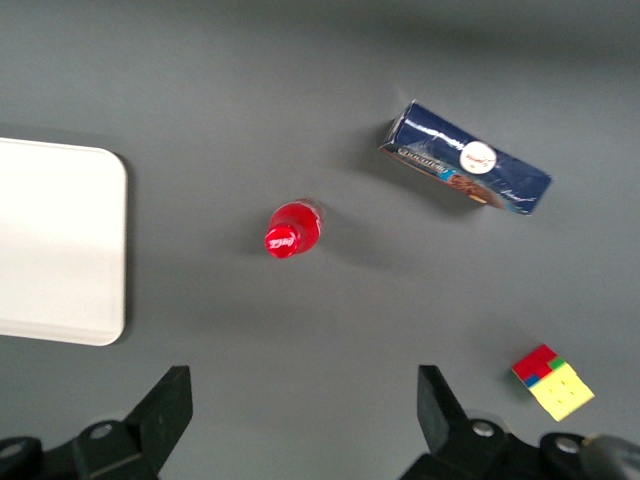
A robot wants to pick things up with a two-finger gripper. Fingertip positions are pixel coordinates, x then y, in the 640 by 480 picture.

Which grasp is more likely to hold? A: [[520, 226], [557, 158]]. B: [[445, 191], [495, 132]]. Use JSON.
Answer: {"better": "B", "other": "off_balance"}

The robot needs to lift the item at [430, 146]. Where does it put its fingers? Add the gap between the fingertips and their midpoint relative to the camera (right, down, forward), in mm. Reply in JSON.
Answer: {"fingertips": [[450, 184], [479, 132]], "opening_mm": 58, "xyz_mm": [140, -81, 385]}

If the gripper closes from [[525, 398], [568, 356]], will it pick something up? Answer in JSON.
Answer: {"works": true}

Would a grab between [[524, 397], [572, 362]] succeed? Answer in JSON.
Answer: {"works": true}

